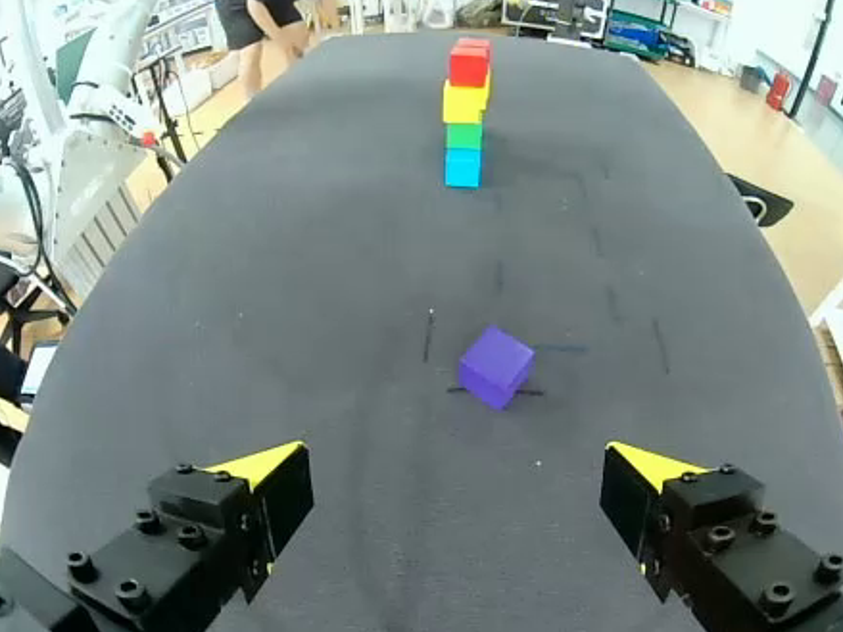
Set the gripper width for the small purple cube at pixel column 494, row 364: how wide is it?
About 3.3 cm
For this image, determine the depth of the green cube at pixel column 461, row 133.
About 32.7 cm
Nearer to camera: the small purple cube at pixel column 494, row 364, or the red block at pixel column 469, row 60?
The small purple cube
how far apart the green cube at pixel column 461, row 133 and the red block at pixel column 469, row 60
About 6.6 cm
